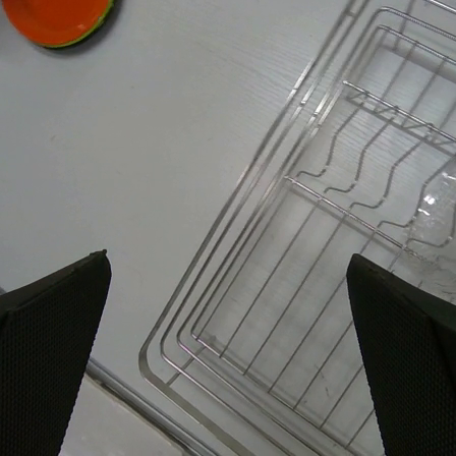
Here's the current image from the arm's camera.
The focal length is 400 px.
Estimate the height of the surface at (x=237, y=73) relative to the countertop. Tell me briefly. Its height is 0.000 m.
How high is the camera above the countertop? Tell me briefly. The camera is at 0.421 m.
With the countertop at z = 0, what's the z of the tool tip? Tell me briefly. I'd estimate 0.278 m.
